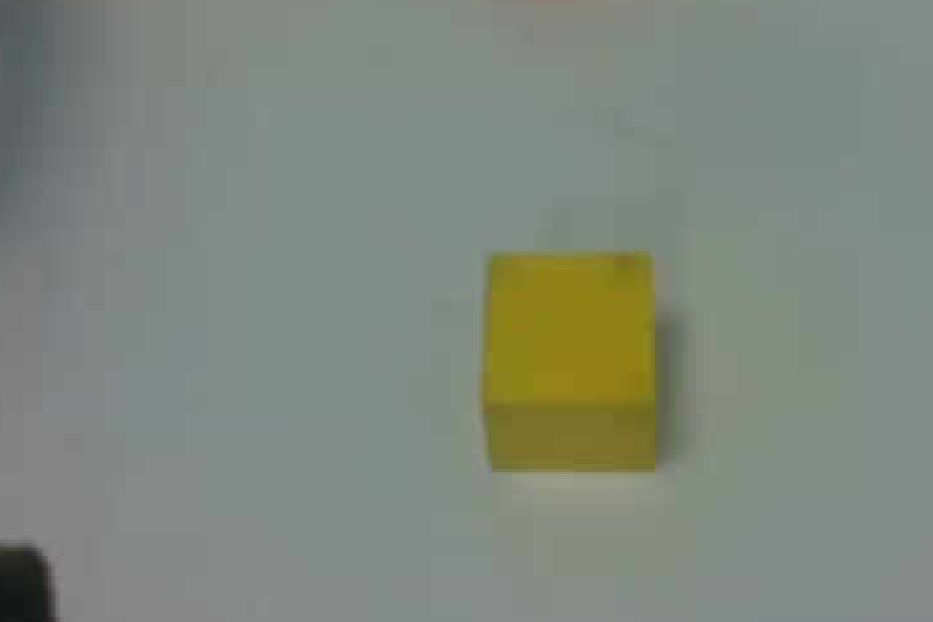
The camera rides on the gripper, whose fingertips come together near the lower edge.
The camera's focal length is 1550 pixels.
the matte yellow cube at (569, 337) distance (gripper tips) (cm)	23.6
